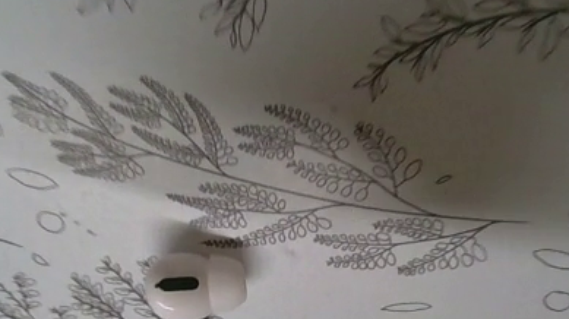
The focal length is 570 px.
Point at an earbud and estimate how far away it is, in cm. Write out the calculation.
Position in the image: (190, 286)
Opposite edges: (145, 278), (217, 313)
Size in the image = √((217 - 145)² + (313 - 278)²) = 80 px
Actual size ≈ 1.8 cm
Depth = focal length · actual size / size in the image = 570 · 1.8 / 80 = 12.8 cm
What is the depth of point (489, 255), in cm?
12.4
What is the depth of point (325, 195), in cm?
12.2
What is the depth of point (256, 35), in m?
0.108
